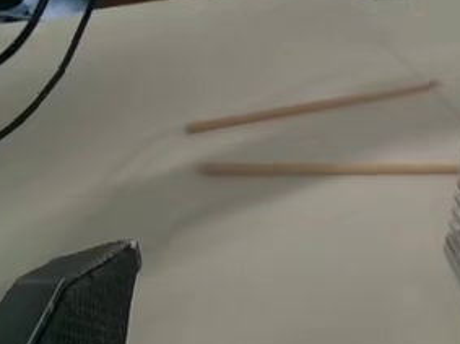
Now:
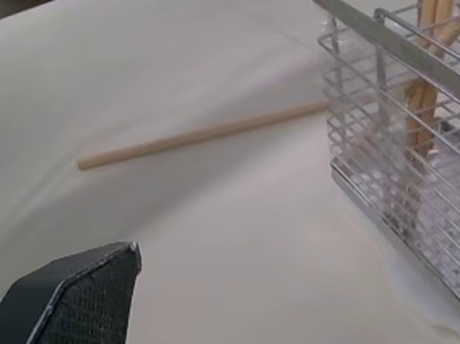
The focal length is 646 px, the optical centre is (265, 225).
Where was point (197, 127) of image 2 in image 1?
[318, 159]
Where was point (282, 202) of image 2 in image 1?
[385, 260]
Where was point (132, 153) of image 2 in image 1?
[249, 170]
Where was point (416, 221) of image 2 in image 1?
out of view
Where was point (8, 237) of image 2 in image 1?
[116, 224]
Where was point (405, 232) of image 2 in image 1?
out of view
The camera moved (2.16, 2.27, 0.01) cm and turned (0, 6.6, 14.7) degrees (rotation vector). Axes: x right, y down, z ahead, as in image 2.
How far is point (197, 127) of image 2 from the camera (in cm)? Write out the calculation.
Same point in image 1: (318, 159)
Lens distortion: small
With the camera's turn undone = (318, 159) rotated by (0, -6.6, -14.7) degrees = (226, 157)
Parallax in y = 157 − 127 = 30 px
Pixels from centre = 157 − 225 = -68 px
Depth = (focal length × move down − pixels from centre × move ahead) / parallax = (646 × 2.27 − (-68) × 0.01) / 30 = (1466.42 − (-0.68)) / 30 = 1467.1 / 30 = 48.9 cm
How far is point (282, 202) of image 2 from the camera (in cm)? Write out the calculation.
Same point in image 1: (385, 260)
Lens distortion: small
With the camera's turn undone = (385, 260) rotated by (0, -6.6, -14.7) degrees = (315, 238)
Parallax in y = 238 − 202 = 36 px
Pixels from centre = 238 − 225 = 13 px
Depth = (focal length × move down − pixels from centre × move ahead) / parallax = (646 × 2.27 − 13 × 0.01) / 36 = (1466.42 − 0.13) / 36 = 1466.29 / 36 = 40.7 cm
